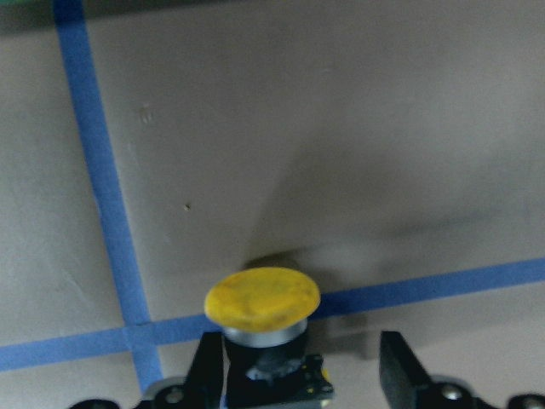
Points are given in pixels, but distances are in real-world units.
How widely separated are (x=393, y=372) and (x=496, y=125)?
100 mm

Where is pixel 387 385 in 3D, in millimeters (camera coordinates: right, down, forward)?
(40, 65, 141)

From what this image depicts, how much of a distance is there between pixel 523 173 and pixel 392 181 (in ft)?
0.17

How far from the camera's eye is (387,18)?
0.14 m

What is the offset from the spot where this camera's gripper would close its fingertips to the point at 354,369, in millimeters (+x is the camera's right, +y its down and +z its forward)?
(20, 10, 1)

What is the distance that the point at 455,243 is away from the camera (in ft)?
0.52

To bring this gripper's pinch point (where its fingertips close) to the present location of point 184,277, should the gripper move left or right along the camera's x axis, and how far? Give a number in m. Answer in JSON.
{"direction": "left", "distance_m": 0.047}

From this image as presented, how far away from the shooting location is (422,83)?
0.481 ft

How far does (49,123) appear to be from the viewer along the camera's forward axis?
13.8 centimetres

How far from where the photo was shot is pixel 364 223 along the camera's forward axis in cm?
15.3

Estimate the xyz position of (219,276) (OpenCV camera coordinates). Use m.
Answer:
(-0.022, 0.028, 0.152)

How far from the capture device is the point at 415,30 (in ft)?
0.47

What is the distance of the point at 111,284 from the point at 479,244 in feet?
0.47

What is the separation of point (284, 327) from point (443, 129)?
0.09m

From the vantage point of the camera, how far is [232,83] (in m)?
0.14

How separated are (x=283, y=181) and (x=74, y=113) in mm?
78

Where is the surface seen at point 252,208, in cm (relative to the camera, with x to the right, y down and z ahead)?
(-0.9, 0.2, 14.9)

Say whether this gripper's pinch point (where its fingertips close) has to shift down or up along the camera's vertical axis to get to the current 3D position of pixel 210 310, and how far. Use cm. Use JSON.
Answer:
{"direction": "up", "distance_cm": 2.3}

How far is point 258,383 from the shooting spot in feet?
0.42

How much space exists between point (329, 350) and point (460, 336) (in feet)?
0.18

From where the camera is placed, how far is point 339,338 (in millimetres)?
159

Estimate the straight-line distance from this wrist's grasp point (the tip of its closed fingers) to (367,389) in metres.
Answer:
0.03
